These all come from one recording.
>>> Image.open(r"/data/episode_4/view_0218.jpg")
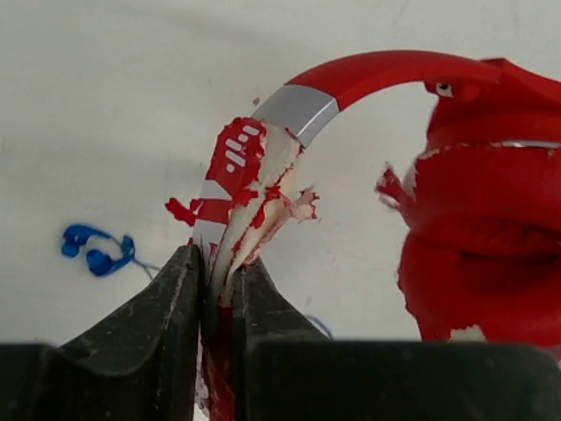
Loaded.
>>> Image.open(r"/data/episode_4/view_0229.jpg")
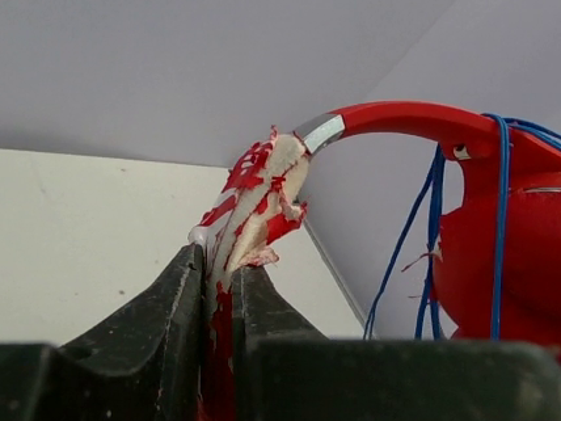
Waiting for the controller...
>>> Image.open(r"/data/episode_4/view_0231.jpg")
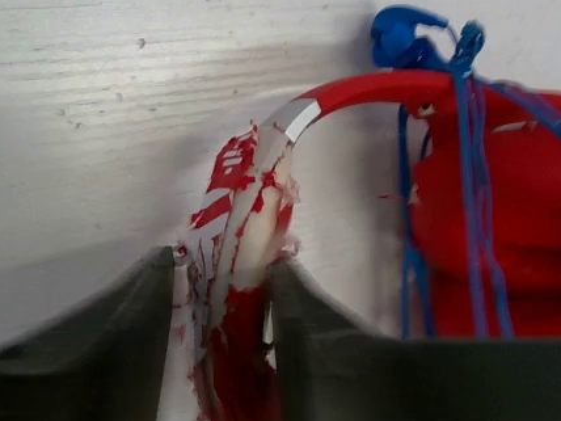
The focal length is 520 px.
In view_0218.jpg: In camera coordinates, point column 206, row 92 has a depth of 376 millimeters.
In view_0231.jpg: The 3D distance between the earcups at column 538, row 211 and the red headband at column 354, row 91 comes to 75 millimeters.
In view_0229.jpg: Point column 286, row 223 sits 134 millimeters from the camera.
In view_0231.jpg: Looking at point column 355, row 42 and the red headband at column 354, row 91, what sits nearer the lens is the red headband at column 354, row 91.
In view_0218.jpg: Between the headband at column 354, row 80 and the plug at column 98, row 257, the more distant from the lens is the plug.
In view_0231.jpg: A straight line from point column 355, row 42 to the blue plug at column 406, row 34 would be 23 millimeters long.
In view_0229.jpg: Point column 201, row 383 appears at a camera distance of 111 millimeters.
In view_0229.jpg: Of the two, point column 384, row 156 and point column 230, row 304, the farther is point column 384, row 156.
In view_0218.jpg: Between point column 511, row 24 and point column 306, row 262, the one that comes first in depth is point column 306, row 262.
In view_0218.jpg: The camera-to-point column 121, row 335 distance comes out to 83 millimeters.
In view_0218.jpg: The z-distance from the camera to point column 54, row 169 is 337 millimeters.
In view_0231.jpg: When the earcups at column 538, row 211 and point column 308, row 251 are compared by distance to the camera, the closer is the earcups at column 538, row 211.
